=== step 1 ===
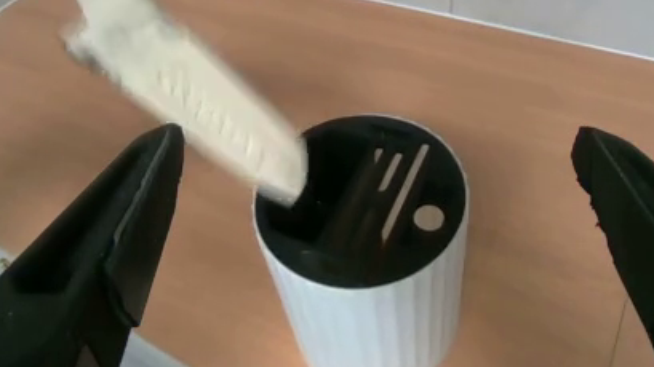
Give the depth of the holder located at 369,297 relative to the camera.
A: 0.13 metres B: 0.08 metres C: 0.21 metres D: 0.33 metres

D

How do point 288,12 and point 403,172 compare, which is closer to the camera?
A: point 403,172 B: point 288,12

A

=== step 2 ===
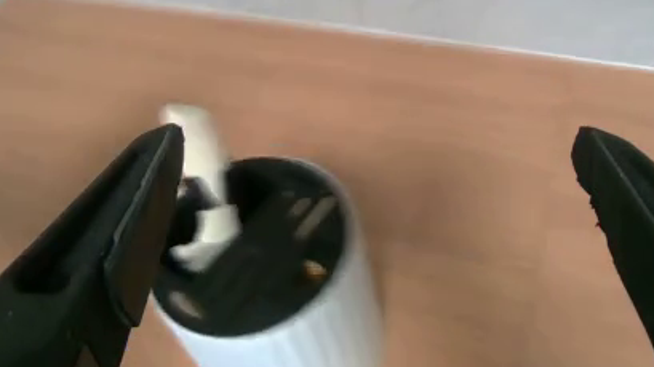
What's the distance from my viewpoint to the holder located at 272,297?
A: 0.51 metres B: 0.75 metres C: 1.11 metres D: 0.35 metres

D

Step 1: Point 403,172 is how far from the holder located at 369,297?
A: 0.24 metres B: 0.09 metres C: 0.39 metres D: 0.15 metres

B

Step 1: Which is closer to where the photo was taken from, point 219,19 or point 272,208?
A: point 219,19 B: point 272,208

B

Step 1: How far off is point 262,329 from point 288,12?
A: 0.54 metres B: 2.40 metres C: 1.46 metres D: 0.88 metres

A

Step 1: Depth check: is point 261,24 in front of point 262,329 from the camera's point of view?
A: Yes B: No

B

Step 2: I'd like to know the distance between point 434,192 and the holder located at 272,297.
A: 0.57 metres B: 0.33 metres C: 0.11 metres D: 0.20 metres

B

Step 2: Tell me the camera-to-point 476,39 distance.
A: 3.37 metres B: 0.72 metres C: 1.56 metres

B

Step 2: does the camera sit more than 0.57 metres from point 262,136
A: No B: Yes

B

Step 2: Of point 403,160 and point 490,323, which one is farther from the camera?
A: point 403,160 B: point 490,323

A

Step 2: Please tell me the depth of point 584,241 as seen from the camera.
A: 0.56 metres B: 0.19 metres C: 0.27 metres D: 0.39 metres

A

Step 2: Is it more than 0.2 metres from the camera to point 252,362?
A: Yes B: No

A

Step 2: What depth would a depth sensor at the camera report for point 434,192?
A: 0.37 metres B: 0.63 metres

B

